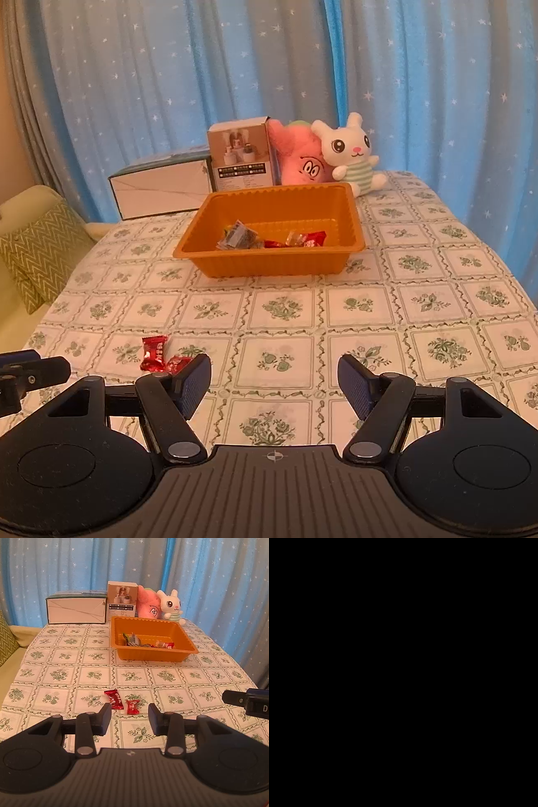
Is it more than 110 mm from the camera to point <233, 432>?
yes
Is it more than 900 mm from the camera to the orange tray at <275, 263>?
no
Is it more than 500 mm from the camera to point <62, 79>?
yes
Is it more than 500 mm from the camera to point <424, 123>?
yes
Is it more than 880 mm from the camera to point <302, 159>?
no
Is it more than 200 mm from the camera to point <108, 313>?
yes
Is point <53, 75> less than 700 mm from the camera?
no
